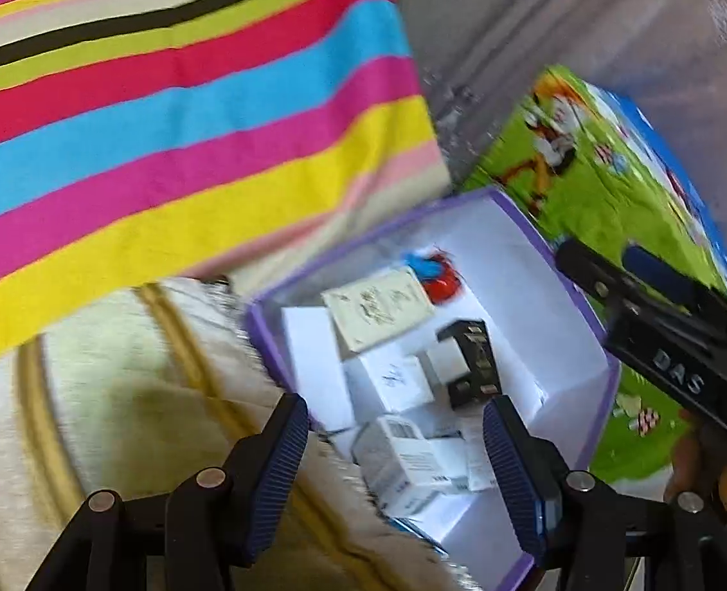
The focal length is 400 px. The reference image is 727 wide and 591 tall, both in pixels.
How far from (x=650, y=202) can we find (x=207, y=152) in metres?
0.586

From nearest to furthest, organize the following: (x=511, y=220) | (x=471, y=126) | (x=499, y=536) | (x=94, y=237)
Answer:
(x=94, y=237) < (x=499, y=536) < (x=511, y=220) < (x=471, y=126)

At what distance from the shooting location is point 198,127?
0.245 m

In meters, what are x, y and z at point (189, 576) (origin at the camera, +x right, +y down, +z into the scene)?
(-0.030, 0.047, 0.050)

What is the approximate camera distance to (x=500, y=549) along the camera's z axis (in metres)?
0.242

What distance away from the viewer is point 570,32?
0.689m

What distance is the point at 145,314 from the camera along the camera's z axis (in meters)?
0.152

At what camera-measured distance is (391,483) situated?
25.3cm

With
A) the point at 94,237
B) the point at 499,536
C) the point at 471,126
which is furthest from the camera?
the point at 471,126

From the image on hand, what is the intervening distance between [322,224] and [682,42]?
1106 millimetres

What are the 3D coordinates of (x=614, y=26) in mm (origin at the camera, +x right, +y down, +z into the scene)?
(549, -613, 605)

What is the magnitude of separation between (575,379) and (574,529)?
0.399 meters

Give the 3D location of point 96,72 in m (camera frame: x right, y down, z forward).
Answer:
(-0.215, -0.175, 0.224)

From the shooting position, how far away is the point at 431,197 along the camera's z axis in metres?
0.346

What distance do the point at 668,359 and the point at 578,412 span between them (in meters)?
0.285

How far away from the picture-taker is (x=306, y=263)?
0.799 ft

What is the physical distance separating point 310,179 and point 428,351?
0.171m

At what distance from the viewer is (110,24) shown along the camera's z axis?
0.824 ft

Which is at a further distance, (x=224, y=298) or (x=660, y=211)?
(x=660, y=211)

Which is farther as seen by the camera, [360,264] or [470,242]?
[470,242]

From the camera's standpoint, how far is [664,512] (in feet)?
0.194

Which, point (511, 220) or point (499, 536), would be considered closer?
point (499, 536)

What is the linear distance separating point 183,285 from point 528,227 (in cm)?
32.9
